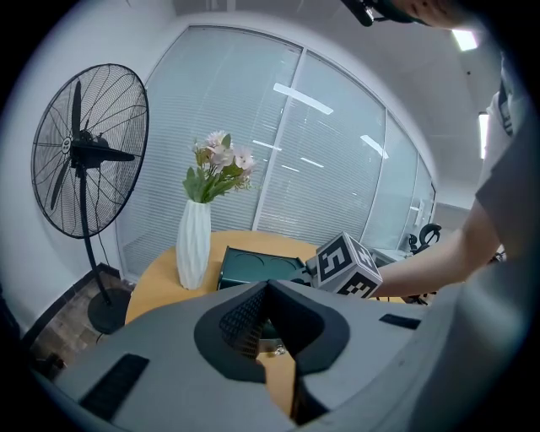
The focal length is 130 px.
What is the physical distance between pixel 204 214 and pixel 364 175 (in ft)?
4.320

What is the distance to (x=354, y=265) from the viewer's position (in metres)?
0.119

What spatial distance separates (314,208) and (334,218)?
0.765 feet

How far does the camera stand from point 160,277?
24.8 centimetres

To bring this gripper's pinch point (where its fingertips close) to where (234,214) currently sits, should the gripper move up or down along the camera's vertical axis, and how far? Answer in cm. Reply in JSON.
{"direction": "up", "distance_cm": 6.1}

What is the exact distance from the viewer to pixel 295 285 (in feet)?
0.310

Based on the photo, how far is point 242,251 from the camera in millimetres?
382

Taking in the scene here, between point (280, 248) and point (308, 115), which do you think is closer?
point (280, 248)

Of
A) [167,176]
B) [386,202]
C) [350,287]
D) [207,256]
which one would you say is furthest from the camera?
[386,202]

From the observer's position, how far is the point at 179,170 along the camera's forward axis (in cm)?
67.4

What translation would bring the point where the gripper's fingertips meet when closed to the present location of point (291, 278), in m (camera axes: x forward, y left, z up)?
(0.128, -0.035, -0.073)

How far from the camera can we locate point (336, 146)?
86.9cm

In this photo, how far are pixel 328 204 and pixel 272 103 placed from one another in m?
0.856

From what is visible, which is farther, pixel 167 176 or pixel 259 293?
pixel 167 176

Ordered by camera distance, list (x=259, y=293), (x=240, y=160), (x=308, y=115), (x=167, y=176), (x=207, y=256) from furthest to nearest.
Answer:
1. (x=308, y=115)
2. (x=167, y=176)
3. (x=207, y=256)
4. (x=240, y=160)
5. (x=259, y=293)

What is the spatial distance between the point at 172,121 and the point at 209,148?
0.806 metres

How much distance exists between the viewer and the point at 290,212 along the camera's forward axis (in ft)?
2.961

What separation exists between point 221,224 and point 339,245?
2.528 ft

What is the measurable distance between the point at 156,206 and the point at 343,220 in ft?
4.772

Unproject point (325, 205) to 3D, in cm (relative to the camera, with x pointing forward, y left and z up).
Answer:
(95.8, -43.7, 8.2)

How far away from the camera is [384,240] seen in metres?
1.286

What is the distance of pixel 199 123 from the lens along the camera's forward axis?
0.637 m

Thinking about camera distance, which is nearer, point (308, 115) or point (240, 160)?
point (240, 160)

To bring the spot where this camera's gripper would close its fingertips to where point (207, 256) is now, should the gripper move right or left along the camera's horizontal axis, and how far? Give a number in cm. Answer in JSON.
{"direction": "left", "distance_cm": 14.8}

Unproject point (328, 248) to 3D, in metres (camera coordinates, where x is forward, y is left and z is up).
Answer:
(0.180, -0.089, -0.049)

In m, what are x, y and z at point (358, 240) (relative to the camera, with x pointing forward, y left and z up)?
(1.149, -0.908, -0.250)

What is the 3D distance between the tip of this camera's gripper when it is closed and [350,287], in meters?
0.094
